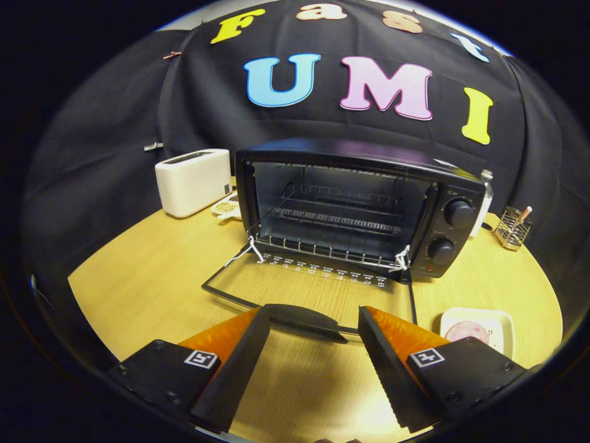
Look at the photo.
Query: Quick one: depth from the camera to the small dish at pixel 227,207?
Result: The distance from the camera to the small dish at pixel 227,207 is 0.486 m.
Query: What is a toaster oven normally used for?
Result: It is used for toasting, baking or reheating food.
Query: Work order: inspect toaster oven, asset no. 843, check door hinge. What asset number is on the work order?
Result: The asset number on the work order is 843.
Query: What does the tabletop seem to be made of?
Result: Light-coloured wood
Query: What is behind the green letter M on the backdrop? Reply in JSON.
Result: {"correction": "The letter M is pink or purple, not green", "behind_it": "black fabric"}
